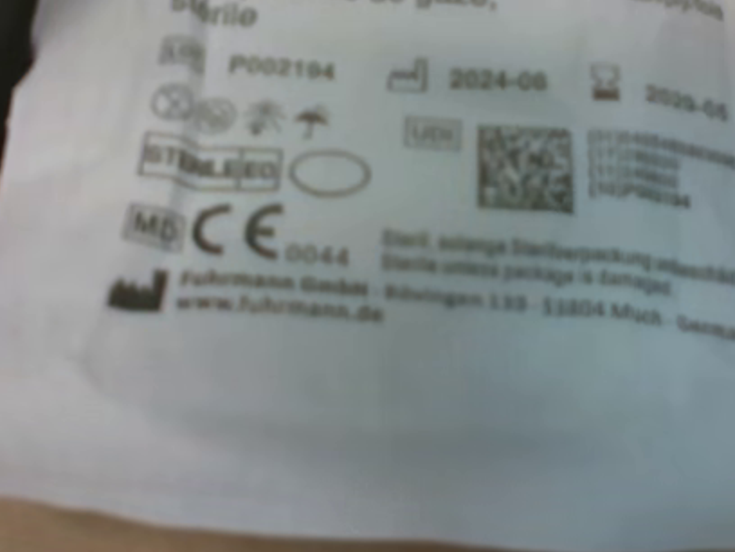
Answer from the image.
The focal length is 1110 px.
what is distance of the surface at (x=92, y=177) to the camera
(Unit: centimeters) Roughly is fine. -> About 9 centimeters from the camera.
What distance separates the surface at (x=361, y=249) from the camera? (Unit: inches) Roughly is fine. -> That's 3 inches.
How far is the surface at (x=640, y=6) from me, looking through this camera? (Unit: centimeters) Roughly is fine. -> I'd say 10 centimeters.
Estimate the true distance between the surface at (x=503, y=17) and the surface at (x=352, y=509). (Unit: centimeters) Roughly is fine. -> Roughly 4 centimeters.
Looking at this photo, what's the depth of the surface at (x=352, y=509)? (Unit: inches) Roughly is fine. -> It's about 3 inches away.
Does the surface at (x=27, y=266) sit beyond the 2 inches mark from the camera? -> yes
